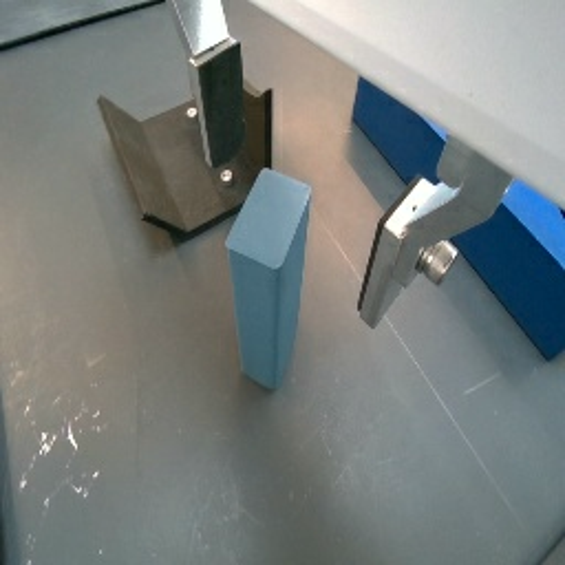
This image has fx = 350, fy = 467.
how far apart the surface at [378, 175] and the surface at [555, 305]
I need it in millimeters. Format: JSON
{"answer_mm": 151}
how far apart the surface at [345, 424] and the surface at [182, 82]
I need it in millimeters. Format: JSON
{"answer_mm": 309}
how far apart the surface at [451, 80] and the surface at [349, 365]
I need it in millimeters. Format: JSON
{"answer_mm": 184}
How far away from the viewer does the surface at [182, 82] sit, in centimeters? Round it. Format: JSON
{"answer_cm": 37}
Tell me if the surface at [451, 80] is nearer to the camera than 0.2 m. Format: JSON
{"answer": true}
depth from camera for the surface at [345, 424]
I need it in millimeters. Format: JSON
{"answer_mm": 214}
